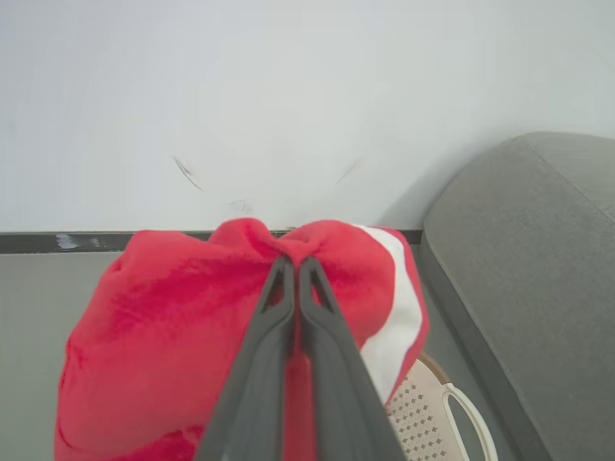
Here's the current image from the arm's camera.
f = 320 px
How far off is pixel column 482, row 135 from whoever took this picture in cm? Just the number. 51.8
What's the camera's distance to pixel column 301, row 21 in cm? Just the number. 33.0
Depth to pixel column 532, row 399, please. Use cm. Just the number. 39.7
